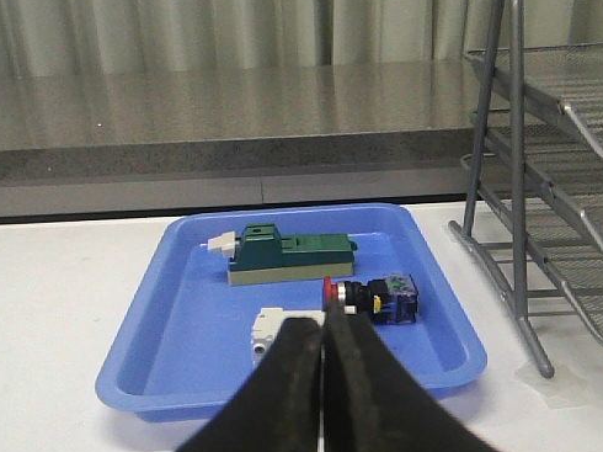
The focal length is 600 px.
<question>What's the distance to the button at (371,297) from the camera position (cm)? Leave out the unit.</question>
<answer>49.0</answer>
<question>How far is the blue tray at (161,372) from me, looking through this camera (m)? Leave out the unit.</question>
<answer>0.456</answer>
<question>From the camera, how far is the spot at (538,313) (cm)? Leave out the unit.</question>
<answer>50.6</answer>
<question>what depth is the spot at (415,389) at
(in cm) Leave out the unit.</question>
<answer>8.7</answer>
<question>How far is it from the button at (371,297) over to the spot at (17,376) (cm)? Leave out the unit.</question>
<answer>27.8</answer>
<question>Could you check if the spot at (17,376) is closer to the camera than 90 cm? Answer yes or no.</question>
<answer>yes</answer>
